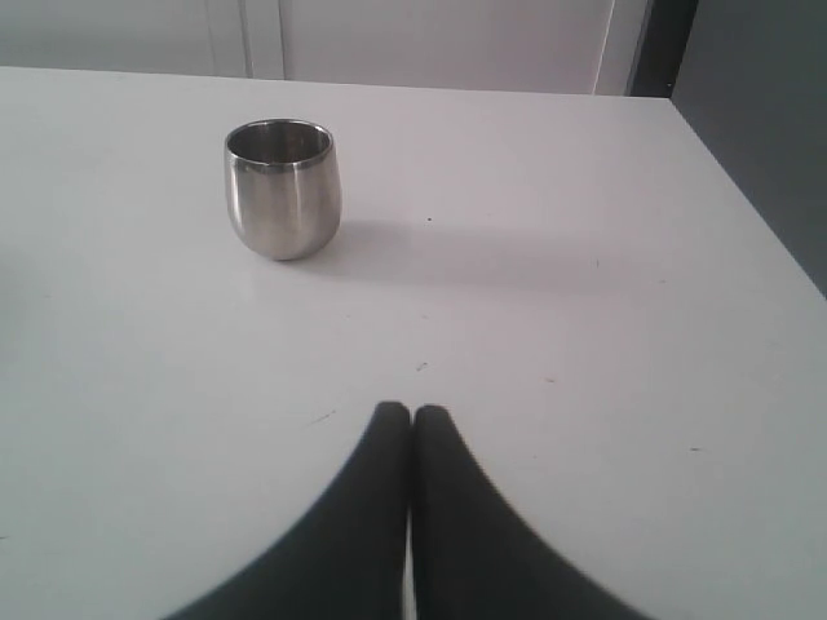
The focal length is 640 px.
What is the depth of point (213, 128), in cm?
60.5
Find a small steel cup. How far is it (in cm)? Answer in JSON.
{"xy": [279, 220], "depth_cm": 40.4}
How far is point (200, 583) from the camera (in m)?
0.257
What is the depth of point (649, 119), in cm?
65.6
